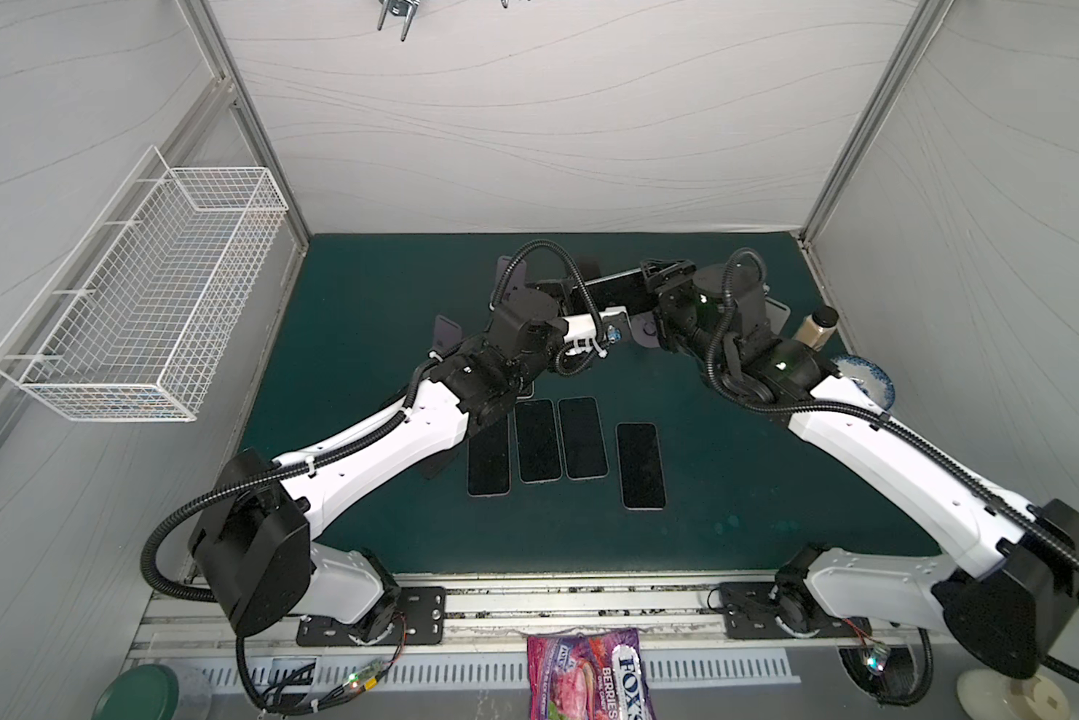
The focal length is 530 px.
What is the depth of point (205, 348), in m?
0.621
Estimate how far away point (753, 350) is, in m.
0.576
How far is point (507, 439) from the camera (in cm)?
92.3
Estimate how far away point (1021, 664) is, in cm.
42.2
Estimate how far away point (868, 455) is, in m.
0.480
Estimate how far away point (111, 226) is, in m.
0.692
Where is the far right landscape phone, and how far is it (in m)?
(583, 440), 0.917 m
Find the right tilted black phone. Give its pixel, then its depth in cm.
(642, 480), 87.4 cm
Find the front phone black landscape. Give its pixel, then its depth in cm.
(537, 433), 93.0 cm
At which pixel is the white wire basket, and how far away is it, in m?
(140, 314), 0.702 m
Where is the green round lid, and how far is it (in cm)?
(147, 696), 60.7 cm
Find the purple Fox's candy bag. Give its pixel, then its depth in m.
(593, 679), 0.686 m
